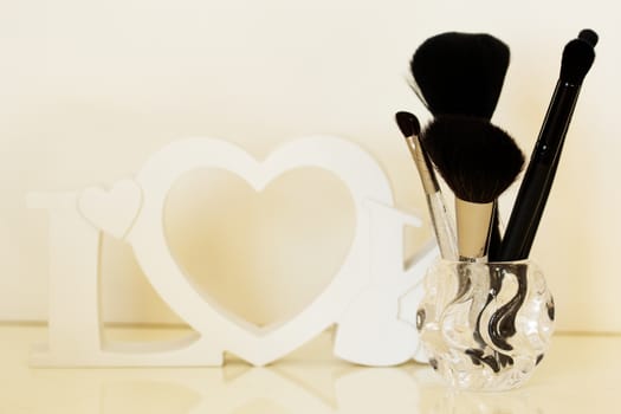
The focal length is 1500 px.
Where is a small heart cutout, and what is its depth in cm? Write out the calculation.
Pixel: (111, 207)
Edges: (79, 211), (141, 202)
Apparent span = √((141 − 79)² + (211 − 202)²) = 63 px
Actual span ≈ 3.6 cm
Distance = focal length × actual span ÷ apparent span = 1500 × 3.6 ÷ 63 = 85.7 cm
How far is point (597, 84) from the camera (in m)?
0.97
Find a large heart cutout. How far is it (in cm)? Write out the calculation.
Pixel: (258, 178)
Edges: (144, 272), (390, 196)
Apparent span = √((390 − 144)² + (272 − 196)²) = 257 px
Actual span ≈ 15.0 cm
Distance = focal length × actual span ÷ apparent span = 1500 × 15.0 ÷ 257 = 87.5 cm
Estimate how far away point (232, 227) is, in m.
0.98
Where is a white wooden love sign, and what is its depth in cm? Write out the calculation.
Pixel: (220, 331)
Edges: (50, 264), (437, 253)
Apparent span = √((437 − 50)² + (264 − 253)²) = 387 px
Actual span ≈ 22.6 cm
Distance = focal length × actual span ÷ apparent span = 1500 × 22.6 ÷ 387 = 87.6 cm
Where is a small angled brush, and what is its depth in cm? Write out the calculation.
Pixel: (429, 186)
Edges: (403, 111), (453, 259)
Apparent span = √((453 − 403)² + (259 − 111)²) = 156 px
Actual span ≈ 8.5 cm
Distance = focal length × actual span ÷ apparent span = 1500 × 8.5 ÷ 156 = 81.7 cm
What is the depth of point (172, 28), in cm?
97.2
